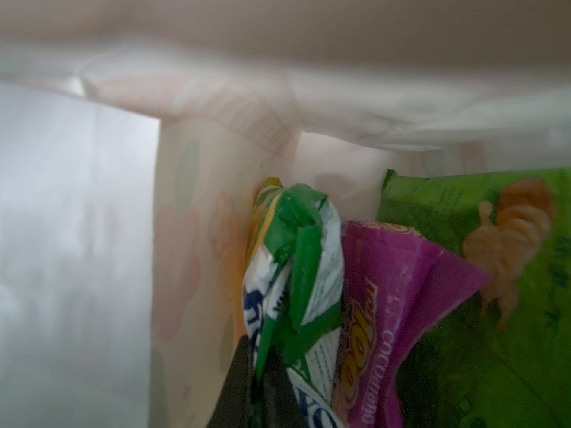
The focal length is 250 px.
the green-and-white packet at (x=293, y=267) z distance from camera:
8.2 cm
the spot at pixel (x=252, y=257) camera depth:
8.8 cm
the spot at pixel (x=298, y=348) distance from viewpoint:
9.1 cm
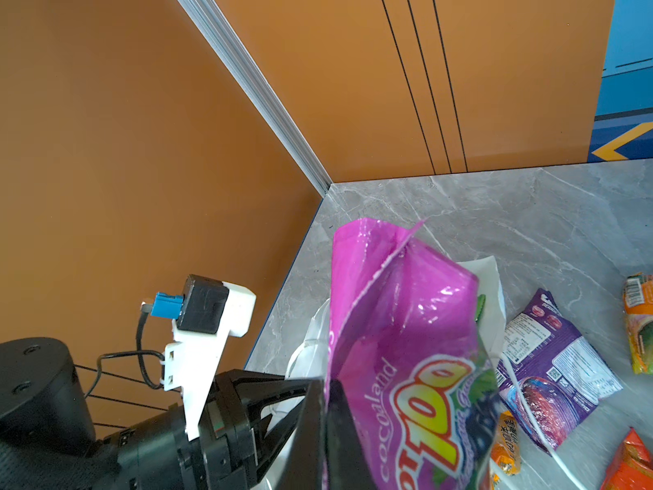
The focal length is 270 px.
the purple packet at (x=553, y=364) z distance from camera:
35.2 cm
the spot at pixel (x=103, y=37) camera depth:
44.1 cm
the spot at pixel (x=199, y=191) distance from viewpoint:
58.6 cm
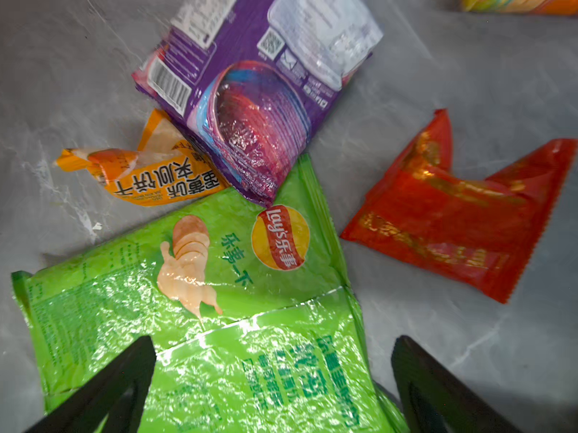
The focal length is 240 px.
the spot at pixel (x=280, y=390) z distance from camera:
15.8 cm
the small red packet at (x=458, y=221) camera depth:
12.9 cm
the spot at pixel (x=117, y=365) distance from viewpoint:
7.4 cm
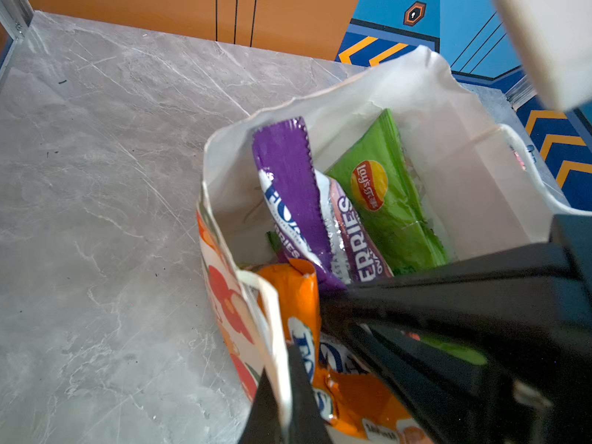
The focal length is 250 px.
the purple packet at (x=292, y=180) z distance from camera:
11.7 cm
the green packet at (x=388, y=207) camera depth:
18.5 cm
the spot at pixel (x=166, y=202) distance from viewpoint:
35.0 cm
